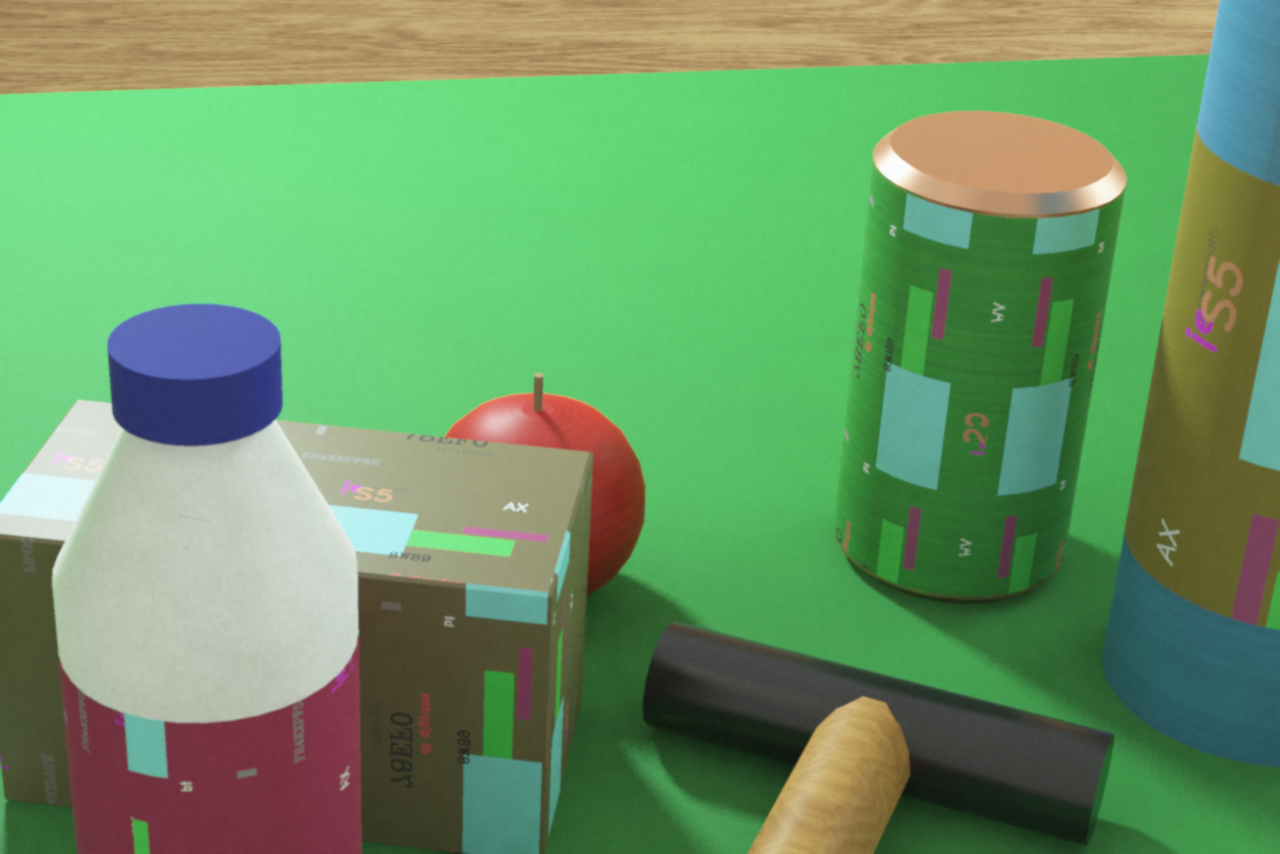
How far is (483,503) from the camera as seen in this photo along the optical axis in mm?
502

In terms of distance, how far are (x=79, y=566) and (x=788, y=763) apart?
205 millimetres

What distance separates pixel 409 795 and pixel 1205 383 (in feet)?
0.683

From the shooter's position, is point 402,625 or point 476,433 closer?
point 402,625

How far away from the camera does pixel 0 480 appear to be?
0.644 meters

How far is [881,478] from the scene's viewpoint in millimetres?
600

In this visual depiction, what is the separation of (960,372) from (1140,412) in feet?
0.538

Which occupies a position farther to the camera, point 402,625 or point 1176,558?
point 1176,558

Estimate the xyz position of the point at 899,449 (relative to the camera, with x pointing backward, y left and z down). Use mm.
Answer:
(-592, -69, 6)

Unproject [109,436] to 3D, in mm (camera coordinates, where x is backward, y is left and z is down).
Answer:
(-521, 125, 2)

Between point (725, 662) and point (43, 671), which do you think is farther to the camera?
point (725, 662)

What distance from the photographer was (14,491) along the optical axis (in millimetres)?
497

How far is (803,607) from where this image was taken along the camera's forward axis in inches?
23.84

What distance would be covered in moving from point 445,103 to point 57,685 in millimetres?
480

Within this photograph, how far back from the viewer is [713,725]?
21.09 inches

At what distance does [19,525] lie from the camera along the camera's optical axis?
484 mm

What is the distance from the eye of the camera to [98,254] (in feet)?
2.573

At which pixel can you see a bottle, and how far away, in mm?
(207, 610), 387 mm

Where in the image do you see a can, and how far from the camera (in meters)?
(974, 352), 0.570 meters
